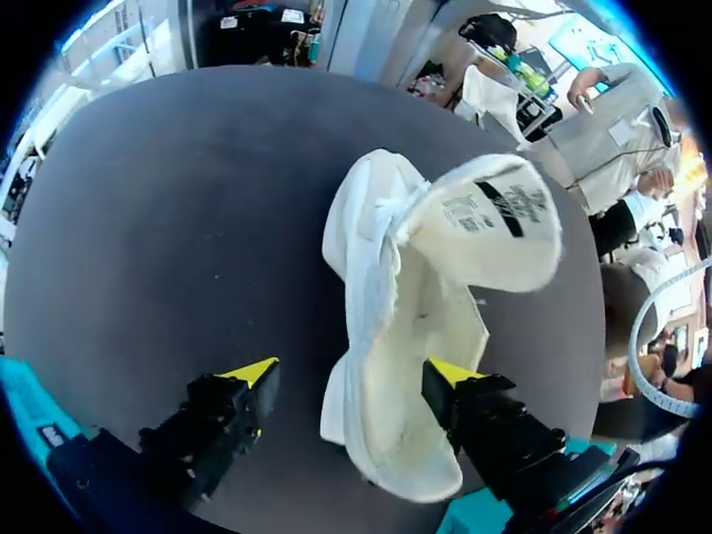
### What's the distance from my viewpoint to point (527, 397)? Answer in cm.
23.9 cm.

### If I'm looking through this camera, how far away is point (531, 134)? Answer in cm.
131.8 cm.

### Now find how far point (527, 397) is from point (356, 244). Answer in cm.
33.7 cm.

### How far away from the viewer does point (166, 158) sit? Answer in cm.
20.0 cm.

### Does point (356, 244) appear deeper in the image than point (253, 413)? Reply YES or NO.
YES.

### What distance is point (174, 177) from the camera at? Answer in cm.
19.9 cm.

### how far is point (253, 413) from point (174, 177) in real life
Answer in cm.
27.0 cm.

